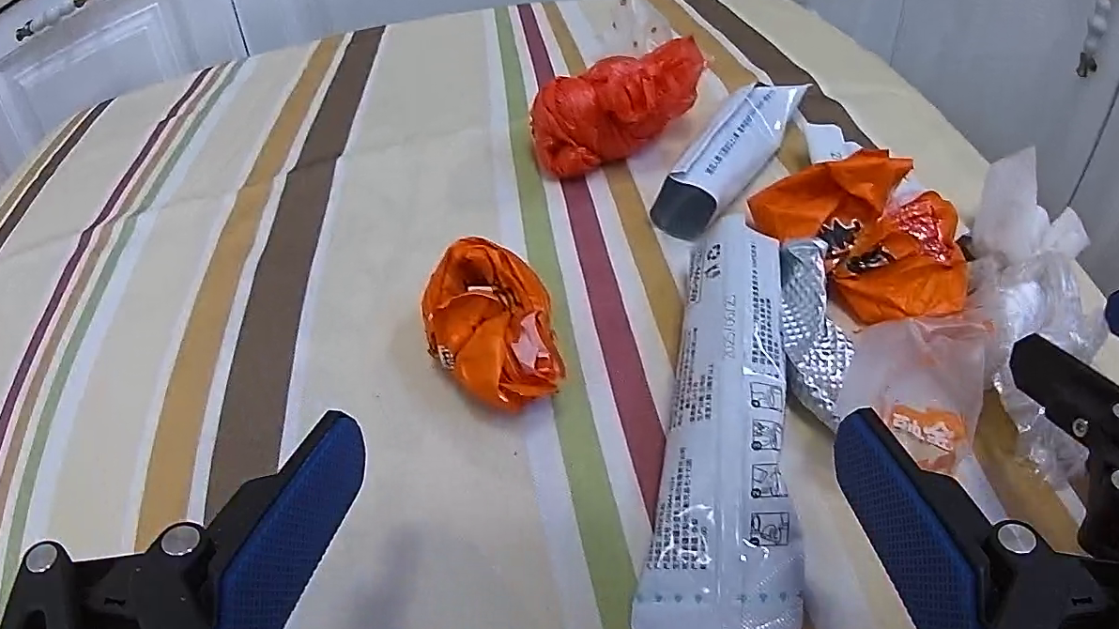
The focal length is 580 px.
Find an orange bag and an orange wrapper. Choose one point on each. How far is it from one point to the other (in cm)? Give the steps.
Orange bag: at (597, 117), depth ≈ 25.5 cm
Orange wrapper: at (894, 262), depth ≈ 19.3 cm
Gap in the image plane ≈ 12.6 cm
Depth gap = 25.5 - 19.3 = 6.2 cm
Straight-line distance = √(gap in the image plane² + depth gap²) = √(12.6² + 6.2²) = 14.0 cm
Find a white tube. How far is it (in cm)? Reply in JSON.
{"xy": [743, 134], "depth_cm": 25.8}
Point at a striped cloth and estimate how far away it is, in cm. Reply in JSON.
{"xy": [206, 266], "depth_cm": 23.8}
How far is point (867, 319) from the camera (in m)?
0.199
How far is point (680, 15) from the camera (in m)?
0.438
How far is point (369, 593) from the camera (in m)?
0.136
